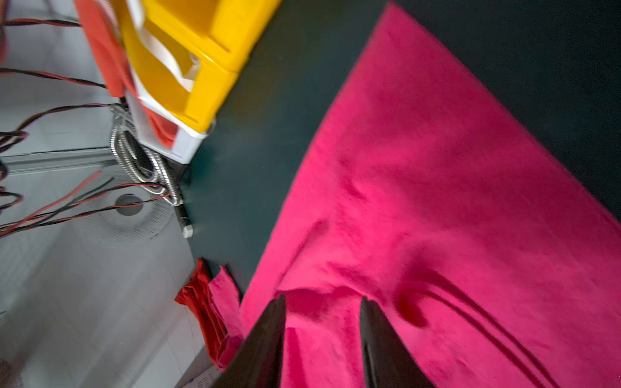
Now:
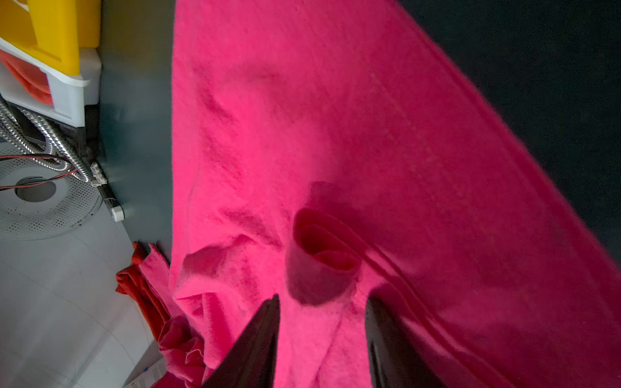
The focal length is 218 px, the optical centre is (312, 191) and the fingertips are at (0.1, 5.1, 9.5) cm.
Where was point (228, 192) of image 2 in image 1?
[345, 253]
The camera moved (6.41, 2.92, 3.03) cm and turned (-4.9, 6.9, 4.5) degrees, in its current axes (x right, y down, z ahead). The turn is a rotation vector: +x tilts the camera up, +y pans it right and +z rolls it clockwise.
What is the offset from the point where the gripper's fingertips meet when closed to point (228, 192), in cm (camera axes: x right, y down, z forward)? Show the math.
Same point in image 1: (345, 253)
Lens distortion: small
Without the rotation = (345, 253) rotated by (4.9, -6.9, -4.5) degrees = (322, 231)
Disparity in x = 322 - 228 = 94 px
Pixels from centre = 322 - 312 = 10 px
Depth = (focal length × move right - pixels from centre × move ahead) / disparity = (218 × 6.41 - 10 × 3.03) / 94 = (1397.38 - 30.3) / 94 = 1367.08 / 94 = 14.5 cm
Right of the camera = (x - centre x) × depth / focal length = (228 - 312) × 14.5 / 218 = -5.6 cm
Down from the camera = (y - centre y) × depth / focal length = (192 - 191) × 14.5 / 218 = 0.1 cm
Offset = (right, down, depth) - fingertips = (-5.6, 0.1, 14.5) - (0.1, 5.1, 9.5) = (-5.7, -5.0, 5.0) cm
Would closing now pinch that exact spot? no
